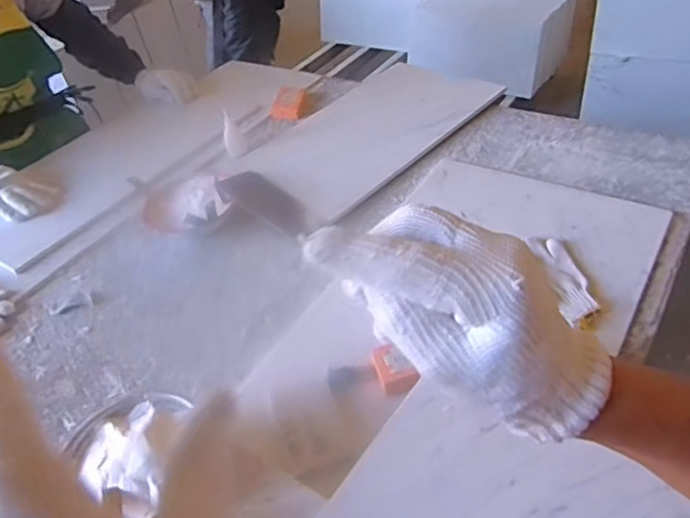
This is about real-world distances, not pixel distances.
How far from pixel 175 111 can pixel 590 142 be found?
90.5 cm

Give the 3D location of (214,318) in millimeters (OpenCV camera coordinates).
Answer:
(-195, 88, 896)

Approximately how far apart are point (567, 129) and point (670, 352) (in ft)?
2.831

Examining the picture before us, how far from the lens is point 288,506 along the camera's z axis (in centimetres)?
57.8

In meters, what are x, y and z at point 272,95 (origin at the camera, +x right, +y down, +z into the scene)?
(-0.169, -0.383, 1.380)

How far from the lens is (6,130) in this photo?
1239mm

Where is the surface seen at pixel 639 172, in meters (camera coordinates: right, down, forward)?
(0.508, -0.150, 1.003)

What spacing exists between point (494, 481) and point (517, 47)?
2.241 meters

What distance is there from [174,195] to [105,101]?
633mm

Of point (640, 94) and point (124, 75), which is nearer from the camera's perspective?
point (124, 75)

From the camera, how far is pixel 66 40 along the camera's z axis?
1.419 metres

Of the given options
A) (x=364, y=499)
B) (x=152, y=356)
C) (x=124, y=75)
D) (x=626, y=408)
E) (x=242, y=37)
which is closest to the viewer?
(x=626, y=408)

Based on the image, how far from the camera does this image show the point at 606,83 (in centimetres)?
203.8

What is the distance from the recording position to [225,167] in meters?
1.171

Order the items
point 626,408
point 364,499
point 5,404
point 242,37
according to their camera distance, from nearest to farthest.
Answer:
point 5,404 → point 626,408 → point 364,499 → point 242,37

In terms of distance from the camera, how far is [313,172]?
115.0 cm

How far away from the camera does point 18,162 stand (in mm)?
1277

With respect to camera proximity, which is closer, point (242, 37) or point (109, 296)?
point (109, 296)

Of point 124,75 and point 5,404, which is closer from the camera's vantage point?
point 5,404

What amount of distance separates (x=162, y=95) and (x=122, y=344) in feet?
2.427

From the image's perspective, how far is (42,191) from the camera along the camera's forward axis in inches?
44.59

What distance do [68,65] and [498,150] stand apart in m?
1.087

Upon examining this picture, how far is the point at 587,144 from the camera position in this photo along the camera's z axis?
108.9 cm
